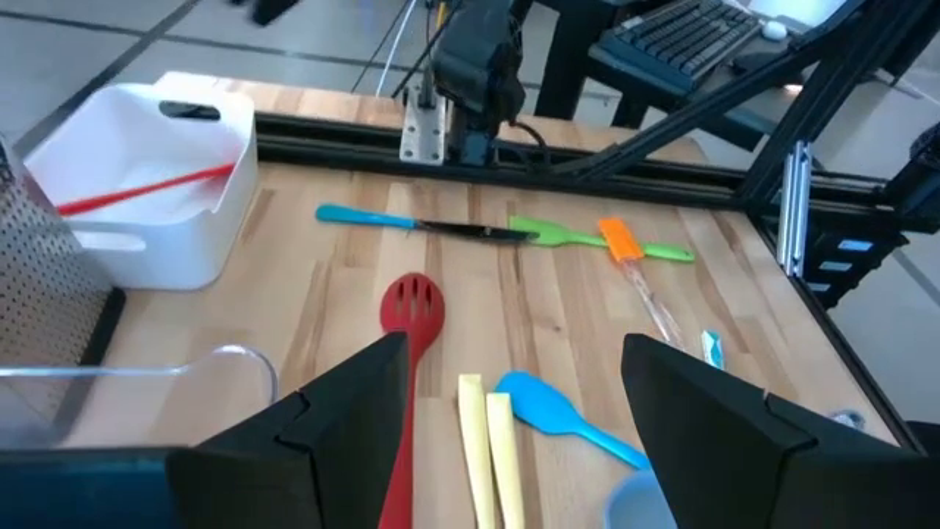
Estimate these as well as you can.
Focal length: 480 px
| Image-frame vertical shift to point the gripper at the blue spatula | Down |
| L/R offset from the fingertips to the blue spatula | Right by 4.2 cm |
| the red spoon located at (413, 300) left or right of hand | Left |
| axial distance tip to the red spoon located at (413, 300) | 28.2 cm |
